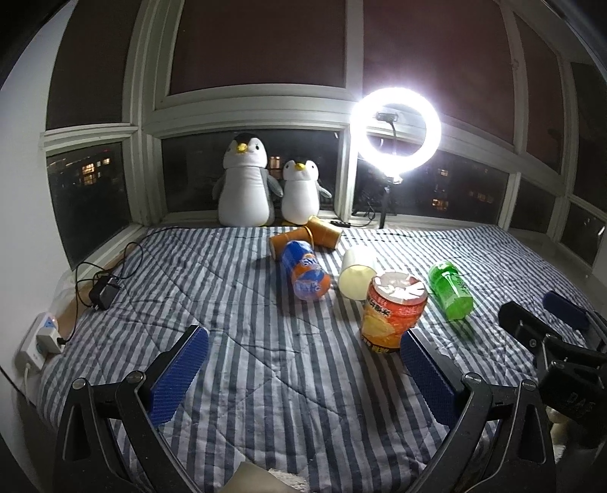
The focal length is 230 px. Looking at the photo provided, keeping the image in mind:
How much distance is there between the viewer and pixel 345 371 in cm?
26.9

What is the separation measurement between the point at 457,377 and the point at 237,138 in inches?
27.36

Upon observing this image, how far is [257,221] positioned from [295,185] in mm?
153

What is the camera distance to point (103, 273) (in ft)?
1.281

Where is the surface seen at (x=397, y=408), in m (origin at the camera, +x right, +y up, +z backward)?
(0.109, -0.176, -0.217)

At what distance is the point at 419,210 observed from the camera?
0.838 m

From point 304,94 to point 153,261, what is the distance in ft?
2.021

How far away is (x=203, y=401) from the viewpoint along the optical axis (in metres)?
0.216

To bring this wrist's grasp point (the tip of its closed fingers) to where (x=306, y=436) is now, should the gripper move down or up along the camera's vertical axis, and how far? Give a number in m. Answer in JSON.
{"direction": "down", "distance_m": 0.151}

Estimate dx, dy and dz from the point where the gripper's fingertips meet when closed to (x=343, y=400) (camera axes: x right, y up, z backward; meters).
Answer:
(0.045, -0.129, -0.100)

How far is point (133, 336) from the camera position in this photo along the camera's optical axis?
0.279 metres

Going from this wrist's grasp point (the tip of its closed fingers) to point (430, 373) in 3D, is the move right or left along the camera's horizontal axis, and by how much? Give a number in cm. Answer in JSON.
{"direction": "right", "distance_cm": 5.0}

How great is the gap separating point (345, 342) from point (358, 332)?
1.15 inches

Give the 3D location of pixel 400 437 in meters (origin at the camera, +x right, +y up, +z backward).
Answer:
(0.104, -0.196, -0.183)

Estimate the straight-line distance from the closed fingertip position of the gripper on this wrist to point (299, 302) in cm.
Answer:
26.4

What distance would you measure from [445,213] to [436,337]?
73.5cm

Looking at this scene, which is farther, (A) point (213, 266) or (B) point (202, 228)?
(B) point (202, 228)

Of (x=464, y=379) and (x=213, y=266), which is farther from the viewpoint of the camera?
(x=213, y=266)

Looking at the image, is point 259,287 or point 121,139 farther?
point 121,139

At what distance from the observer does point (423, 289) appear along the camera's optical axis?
0.280 metres

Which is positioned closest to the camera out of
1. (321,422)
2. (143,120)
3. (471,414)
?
(471,414)

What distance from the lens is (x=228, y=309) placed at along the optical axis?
0.360 metres

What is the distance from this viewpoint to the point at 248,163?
0.593 m

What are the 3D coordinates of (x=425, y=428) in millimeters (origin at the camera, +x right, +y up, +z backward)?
(138, -195, -187)

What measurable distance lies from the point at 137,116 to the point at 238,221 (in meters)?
0.518

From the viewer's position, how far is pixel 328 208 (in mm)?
818

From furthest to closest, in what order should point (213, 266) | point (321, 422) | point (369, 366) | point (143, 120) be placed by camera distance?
point (143, 120), point (213, 266), point (369, 366), point (321, 422)
